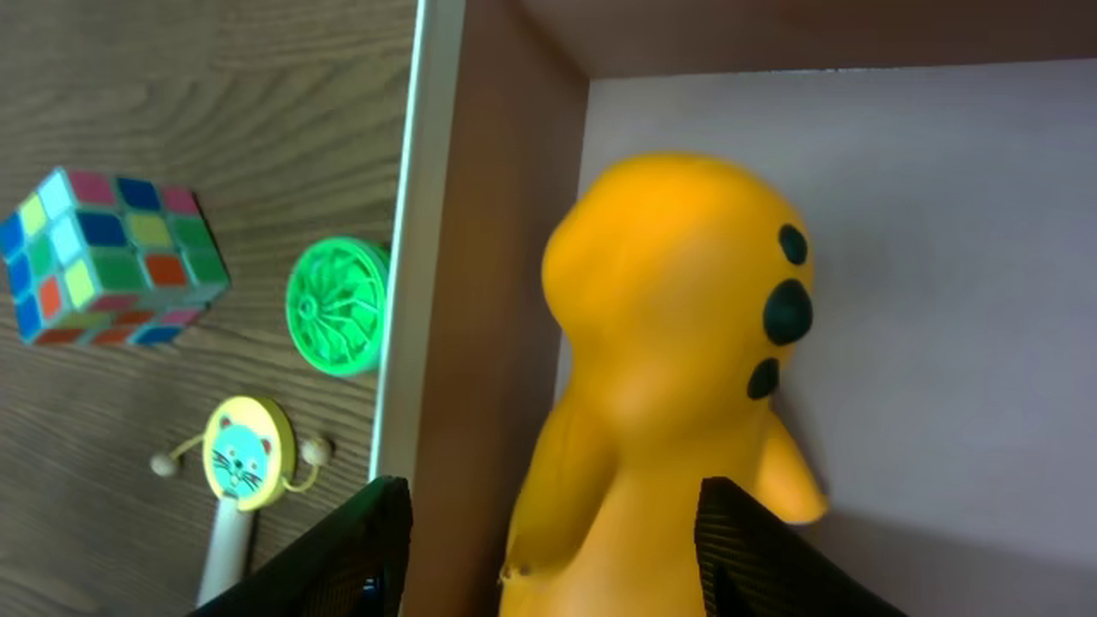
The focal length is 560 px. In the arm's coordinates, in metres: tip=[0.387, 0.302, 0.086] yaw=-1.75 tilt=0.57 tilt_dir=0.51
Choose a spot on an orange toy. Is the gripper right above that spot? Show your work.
Orange toy: pixel (677, 362)
Spot straight below the gripper: (583, 474)
Offset right in the image: about 0.017 m
Offset up in the image: about 0.023 m
Image right, in the arm's axes = (cos(yaw), sin(yaw)) = (cos(-1.75), sin(-1.75)) = (-0.178, -0.984)
Image up, in the arm's axes = (-sin(yaw), cos(yaw)) = (0.984, -0.178)
Move = offset right * image right + offset up * image up = 0.017 * (-0.178, -0.984) + 0.023 * (0.984, -0.178) = (0.020, -0.021) m
Target = tip + move = (0.387, 0.302) + (0.020, -0.021) = (0.407, 0.281) m
Distance to move = sqrt(0.020^2 + (-0.021)^2) = 0.029 m
Lined up (within 0.02 m)? 0.029 >= 0.02, so no
